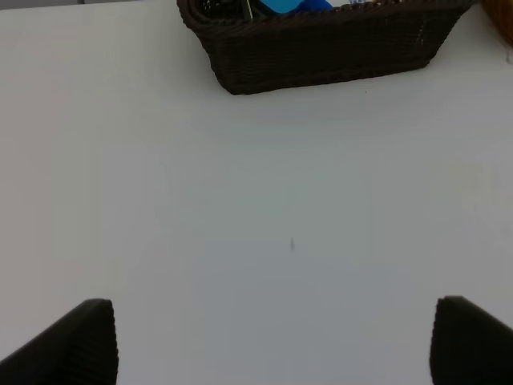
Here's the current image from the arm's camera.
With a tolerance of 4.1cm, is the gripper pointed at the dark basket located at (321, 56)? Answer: No
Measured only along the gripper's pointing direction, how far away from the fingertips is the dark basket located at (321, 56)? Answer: 41cm
